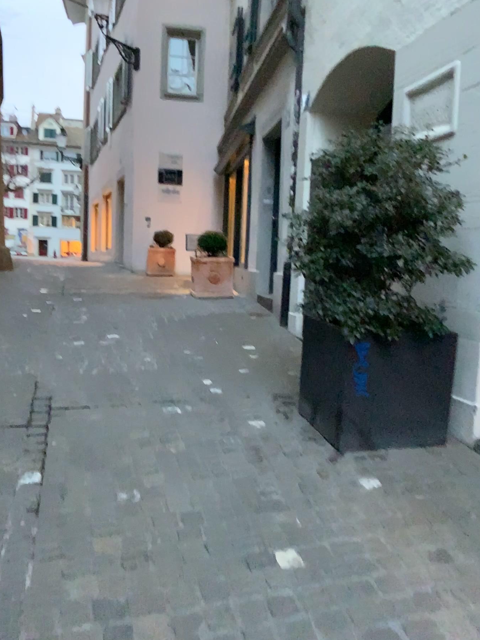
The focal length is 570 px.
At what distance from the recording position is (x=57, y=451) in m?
2.73

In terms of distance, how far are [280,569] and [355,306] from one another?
1.30 meters

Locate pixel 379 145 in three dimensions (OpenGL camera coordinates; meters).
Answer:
(0.66, 0.82, -2.66)

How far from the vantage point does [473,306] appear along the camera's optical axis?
9.26ft

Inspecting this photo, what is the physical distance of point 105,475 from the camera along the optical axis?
251 centimetres

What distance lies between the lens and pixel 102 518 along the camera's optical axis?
7.18 feet

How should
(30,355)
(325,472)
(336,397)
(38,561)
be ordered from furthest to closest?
1. (30,355)
2. (336,397)
3. (325,472)
4. (38,561)

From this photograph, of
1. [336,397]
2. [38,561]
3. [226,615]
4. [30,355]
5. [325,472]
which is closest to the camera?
[226,615]

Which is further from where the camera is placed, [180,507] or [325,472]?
[325,472]

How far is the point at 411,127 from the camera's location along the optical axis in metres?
3.53

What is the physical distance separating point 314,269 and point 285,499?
118 cm

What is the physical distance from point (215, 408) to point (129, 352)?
1305 mm

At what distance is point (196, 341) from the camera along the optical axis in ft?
15.8

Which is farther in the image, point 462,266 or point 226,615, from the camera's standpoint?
point 462,266

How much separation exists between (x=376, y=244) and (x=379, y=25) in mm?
2110

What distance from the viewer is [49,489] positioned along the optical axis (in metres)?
2.39

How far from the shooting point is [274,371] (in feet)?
13.7

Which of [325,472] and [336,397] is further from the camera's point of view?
[336,397]

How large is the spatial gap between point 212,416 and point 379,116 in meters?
2.26

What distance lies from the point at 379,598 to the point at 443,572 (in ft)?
0.95

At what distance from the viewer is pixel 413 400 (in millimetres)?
2910

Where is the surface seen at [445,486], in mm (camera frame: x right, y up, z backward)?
(900, -726, -2498)

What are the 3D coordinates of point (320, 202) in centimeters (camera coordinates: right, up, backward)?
(41, 60, -287)
